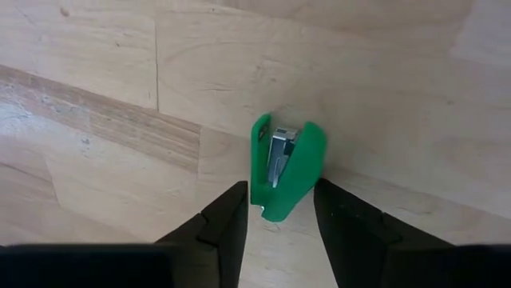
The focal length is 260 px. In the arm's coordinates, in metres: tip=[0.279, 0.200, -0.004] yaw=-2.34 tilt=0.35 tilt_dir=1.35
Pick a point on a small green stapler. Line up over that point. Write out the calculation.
Small green stapler: pixel (285, 167)
Where the gripper would land: (281, 189)
Error right in the picture: about 0.002 m
Error up in the picture: about 0.018 m
Picture right, in the arm's axes = (cos(yaw), sin(yaw)) = (cos(-2.34), sin(-2.34)) = (-0.696, -0.718)
Picture up, in the arm's axes = (-sin(yaw), cos(yaw)) = (0.718, -0.696)
Move = error right * picture right + error up * picture up = 0.002 * (-0.696, -0.718) + 0.018 * (0.718, -0.696) = (0.012, -0.014) m
New position = tip + move = (0.279, 0.200) + (0.012, -0.014) = (0.291, 0.186) m
Distance to move = sqrt(0.012^2 + (-0.014)^2) = 0.018 m
Already lined up (within 0.02 m)? 0.018 < 0.02, so yes
